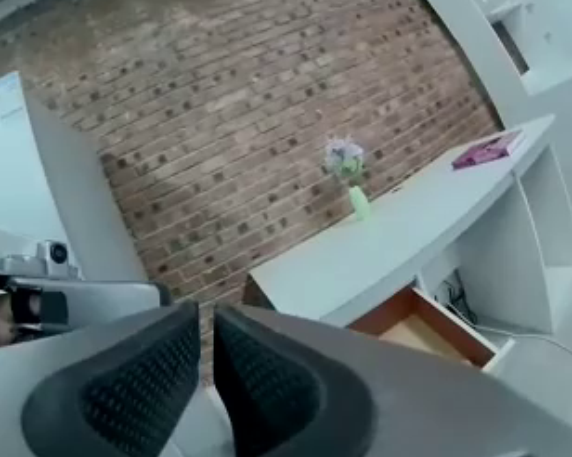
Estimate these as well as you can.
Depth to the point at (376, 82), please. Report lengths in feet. 4.7
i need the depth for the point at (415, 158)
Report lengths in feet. 5.0
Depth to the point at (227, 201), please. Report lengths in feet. 4.0
